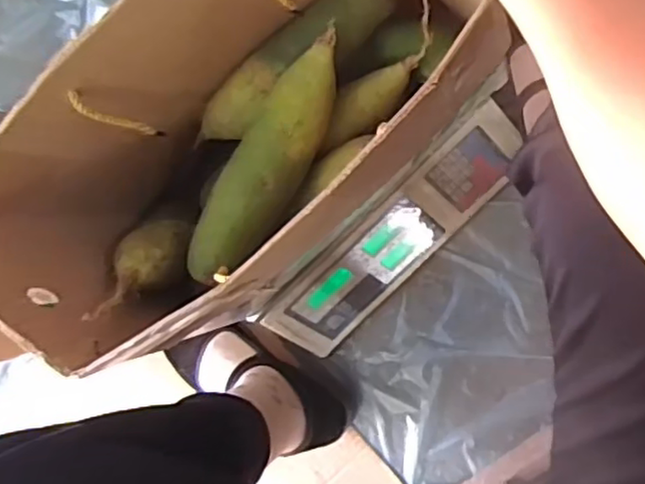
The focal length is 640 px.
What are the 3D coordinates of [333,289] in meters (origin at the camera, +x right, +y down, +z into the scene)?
(0.017, 0.051, 0.708)

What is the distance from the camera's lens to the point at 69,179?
1.641ft

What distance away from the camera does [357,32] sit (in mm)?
521

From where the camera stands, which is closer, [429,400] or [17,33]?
[429,400]

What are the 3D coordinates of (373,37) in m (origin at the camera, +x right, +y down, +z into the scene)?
(0.047, -0.180, 0.559)

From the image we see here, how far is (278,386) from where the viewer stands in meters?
0.680

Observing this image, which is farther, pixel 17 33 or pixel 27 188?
pixel 17 33

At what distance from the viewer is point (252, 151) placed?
0.516m

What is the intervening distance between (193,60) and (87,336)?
8.22 inches

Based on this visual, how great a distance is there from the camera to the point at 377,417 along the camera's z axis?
76.0cm

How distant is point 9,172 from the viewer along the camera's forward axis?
18.21 inches

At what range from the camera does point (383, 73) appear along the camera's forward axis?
21.34 inches

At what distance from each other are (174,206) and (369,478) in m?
0.389

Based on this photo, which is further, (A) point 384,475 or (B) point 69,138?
(A) point 384,475

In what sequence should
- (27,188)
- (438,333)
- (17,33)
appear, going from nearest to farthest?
(27,188), (438,333), (17,33)

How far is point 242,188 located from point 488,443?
424mm

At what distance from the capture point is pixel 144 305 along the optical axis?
51.1 cm

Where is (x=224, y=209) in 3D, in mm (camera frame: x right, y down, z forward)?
(-69, -25, 514)

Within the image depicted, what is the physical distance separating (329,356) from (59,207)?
36.0cm

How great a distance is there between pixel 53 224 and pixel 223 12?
0.192m

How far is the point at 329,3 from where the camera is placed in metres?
0.530

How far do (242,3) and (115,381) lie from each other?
2.337 ft

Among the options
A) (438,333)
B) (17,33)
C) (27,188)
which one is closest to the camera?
(27,188)
